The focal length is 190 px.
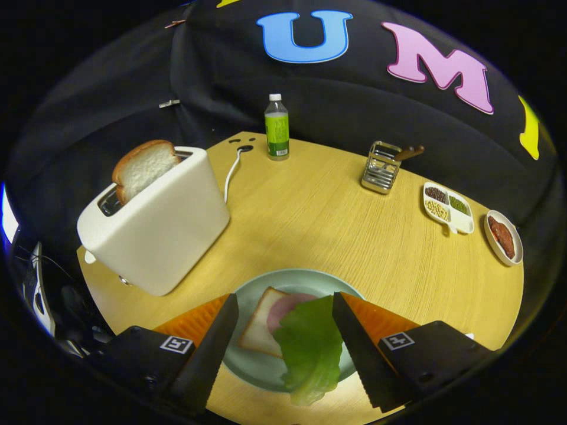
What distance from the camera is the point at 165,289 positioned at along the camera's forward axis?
233mm

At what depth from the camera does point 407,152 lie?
0.289 meters

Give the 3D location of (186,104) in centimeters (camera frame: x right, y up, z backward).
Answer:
(-45.7, 59.0, -68.9)

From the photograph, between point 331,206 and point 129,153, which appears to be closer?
point 129,153

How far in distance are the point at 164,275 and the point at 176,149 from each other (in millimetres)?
223

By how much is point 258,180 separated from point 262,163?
0.100 m

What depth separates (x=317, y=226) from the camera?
35.2 cm

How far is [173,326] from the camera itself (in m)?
0.082

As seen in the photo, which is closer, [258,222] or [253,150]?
[258,222]

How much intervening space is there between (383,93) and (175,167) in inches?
22.55

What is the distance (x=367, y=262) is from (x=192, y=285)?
11.46 inches

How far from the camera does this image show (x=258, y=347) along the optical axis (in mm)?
174

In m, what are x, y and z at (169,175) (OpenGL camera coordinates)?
(-0.135, 0.051, -0.198)

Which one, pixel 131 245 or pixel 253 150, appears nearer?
pixel 131 245

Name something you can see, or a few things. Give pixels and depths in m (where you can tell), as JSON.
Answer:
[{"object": "wooden table", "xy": [329, 229], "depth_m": 0.345}, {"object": "green lettuce leaf", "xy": [311, 348]}, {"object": "metal utensil holder", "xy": [381, 168], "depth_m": 0.390}, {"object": "ham", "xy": [285, 310], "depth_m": 0.207}, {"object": "white toaster", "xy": [164, 226], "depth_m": 0.209}, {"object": "pale green plate", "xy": [288, 281], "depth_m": 0.245}]

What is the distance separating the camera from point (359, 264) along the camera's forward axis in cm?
28.5

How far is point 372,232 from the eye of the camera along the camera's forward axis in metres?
0.331

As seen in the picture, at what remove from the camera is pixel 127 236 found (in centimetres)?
16.1
